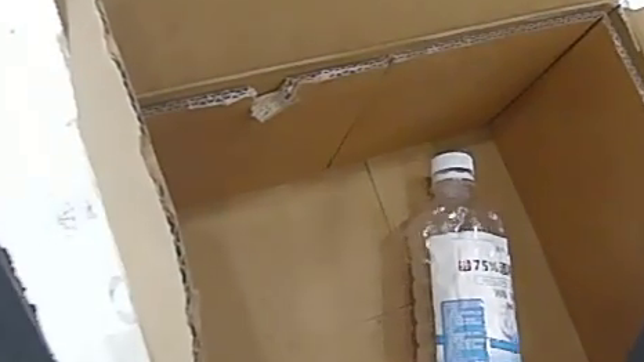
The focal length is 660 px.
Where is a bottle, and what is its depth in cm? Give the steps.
Location: (466, 325)
Opposite edges: (415, 293), (512, 288)
Size in pixels = √((512 - 415)² + (293 - 288)²) = 97 px
True size ≈ 5.8 cm
Depth = focal length · true size / size in pixels = 660 · 5.8 / 97 = 39.5 cm
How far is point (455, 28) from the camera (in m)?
0.344
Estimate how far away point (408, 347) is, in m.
0.461
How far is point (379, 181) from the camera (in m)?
0.488
